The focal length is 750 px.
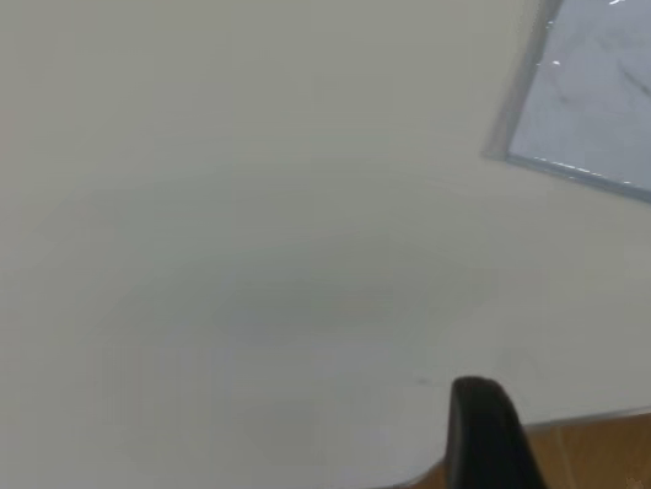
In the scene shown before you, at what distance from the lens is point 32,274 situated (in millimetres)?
483

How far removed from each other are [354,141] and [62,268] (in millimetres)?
212

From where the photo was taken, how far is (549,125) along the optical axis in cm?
52.8

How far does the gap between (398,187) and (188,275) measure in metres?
0.152

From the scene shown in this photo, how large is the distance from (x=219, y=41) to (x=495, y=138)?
0.702ft

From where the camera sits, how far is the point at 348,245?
0.492m

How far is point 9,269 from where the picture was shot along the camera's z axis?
19.08 inches

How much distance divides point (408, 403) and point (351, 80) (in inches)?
9.34

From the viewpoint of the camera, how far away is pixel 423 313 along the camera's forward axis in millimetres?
472

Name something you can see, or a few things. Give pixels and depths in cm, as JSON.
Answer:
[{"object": "bag", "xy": [622, 76], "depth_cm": 54.3}]

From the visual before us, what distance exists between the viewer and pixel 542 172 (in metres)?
0.514

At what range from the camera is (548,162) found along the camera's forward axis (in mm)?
516

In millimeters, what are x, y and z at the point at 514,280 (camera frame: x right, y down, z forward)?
(120, 23, 482)

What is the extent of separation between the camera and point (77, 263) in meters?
0.486

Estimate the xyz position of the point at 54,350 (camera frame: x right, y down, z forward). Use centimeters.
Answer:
(-16.6, 6.5, 46.2)
